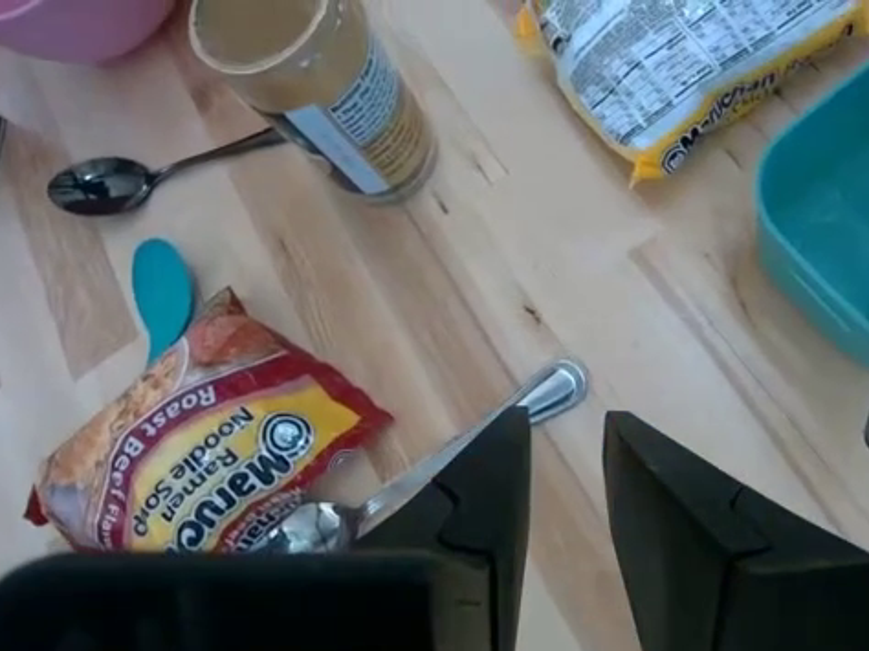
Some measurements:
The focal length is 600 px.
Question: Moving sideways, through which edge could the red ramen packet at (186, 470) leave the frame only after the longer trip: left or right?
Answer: Right.

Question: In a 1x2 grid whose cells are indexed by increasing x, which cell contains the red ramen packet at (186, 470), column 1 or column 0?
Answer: Column 0.

